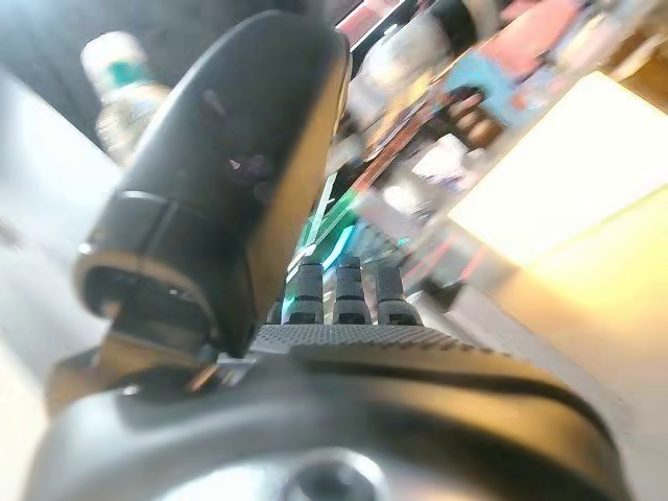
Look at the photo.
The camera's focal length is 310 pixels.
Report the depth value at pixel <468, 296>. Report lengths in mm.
Approx. 384 millimetres.
